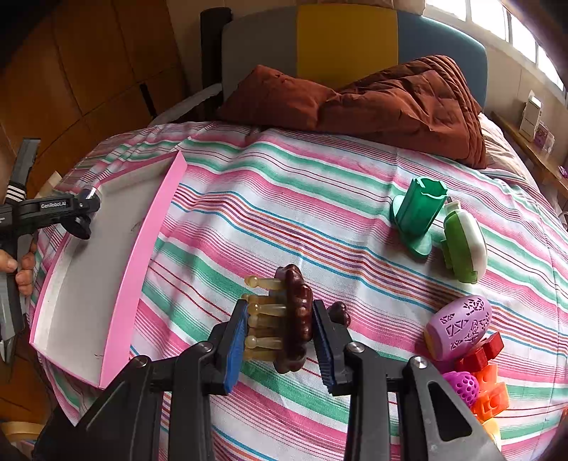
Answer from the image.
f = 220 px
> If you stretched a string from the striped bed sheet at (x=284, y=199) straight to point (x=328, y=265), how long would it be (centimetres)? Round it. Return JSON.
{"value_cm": 9}
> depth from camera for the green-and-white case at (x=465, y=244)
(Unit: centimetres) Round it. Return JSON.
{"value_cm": 13}
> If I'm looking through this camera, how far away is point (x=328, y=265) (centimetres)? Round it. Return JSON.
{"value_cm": 18}
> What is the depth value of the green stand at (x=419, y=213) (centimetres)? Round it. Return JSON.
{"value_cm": 16}
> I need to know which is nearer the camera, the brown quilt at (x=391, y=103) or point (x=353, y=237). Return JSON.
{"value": "point (x=353, y=237)"}
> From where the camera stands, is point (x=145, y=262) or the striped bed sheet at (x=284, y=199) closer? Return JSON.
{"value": "point (x=145, y=262)"}
